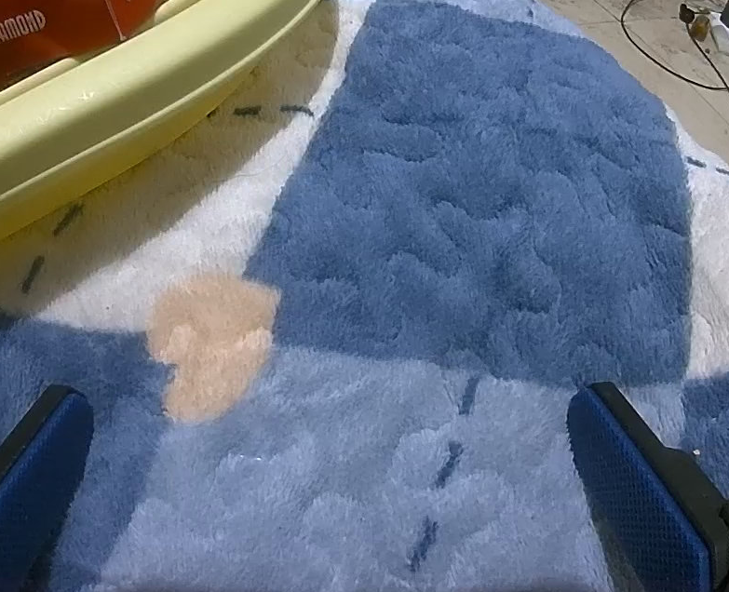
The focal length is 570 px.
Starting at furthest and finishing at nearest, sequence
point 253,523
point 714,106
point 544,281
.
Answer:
point 714,106, point 544,281, point 253,523

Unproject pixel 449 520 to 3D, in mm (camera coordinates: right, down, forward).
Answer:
(22, 56, 136)

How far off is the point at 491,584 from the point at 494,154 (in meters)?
0.14

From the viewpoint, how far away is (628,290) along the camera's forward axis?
0.18 metres

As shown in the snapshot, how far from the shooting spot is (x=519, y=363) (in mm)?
161

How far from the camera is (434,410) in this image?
0.15 meters

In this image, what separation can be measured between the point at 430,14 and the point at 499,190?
0.345 feet

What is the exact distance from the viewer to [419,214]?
0.18 metres

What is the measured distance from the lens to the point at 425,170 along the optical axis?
0.626 ft

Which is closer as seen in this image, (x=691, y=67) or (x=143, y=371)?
(x=143, y=371)

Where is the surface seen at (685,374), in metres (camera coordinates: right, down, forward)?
(0.104, 0.028, 0.166)

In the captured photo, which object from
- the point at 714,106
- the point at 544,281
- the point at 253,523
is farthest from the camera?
the point at 714,106

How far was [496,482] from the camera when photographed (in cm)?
14.3

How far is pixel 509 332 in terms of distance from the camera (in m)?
0.17

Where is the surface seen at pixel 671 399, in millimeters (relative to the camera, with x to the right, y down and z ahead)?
(96, 35, 162)

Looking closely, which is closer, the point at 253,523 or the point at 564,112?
the point at 253,523

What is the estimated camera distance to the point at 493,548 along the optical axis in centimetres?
13.2

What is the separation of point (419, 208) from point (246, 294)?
0.203 ft

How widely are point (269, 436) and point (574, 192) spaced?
13.3 centimetres

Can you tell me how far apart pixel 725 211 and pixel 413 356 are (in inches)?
6.08

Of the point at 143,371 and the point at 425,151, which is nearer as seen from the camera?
the point at 143,371

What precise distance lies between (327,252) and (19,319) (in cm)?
9.6

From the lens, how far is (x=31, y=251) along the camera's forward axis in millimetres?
158
